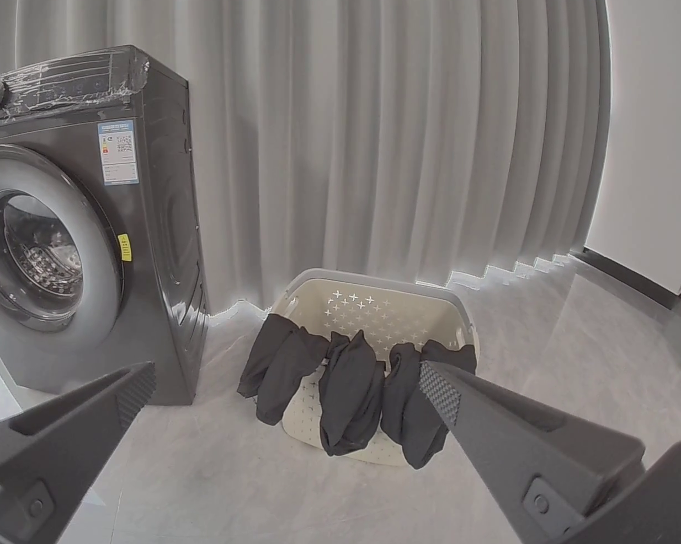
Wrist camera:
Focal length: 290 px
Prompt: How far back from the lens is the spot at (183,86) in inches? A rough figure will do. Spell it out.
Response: twenty-four inches

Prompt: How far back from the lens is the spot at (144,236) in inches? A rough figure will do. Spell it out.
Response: seventeen inches

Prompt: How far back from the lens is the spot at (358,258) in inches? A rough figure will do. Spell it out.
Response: forty-five inches

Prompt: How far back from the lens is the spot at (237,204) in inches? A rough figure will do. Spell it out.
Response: thirty-seven inches

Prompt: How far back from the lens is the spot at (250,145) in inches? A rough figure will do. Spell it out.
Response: thirty-two inches

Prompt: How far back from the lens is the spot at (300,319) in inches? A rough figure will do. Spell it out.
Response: twenty-seven inches

